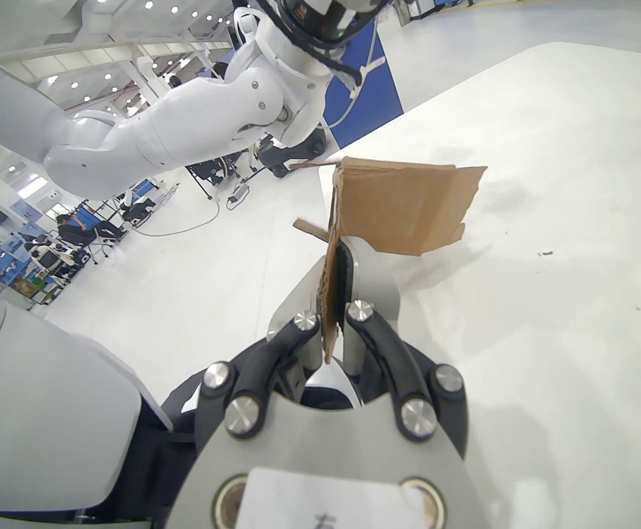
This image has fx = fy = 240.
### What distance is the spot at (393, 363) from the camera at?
About 6.8cm.

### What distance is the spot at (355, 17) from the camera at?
About 18.1cm.

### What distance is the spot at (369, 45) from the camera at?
About 114.1cm.

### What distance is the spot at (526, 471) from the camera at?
About 14.0cm.

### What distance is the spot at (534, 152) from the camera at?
About 30.8cm.

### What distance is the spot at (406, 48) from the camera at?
About 365.1cm.

